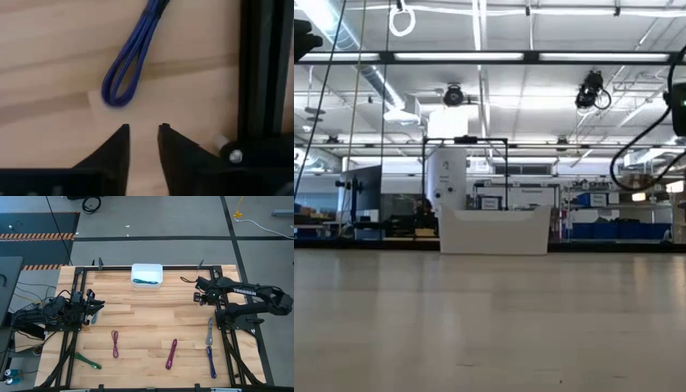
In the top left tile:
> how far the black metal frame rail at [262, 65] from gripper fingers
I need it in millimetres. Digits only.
97
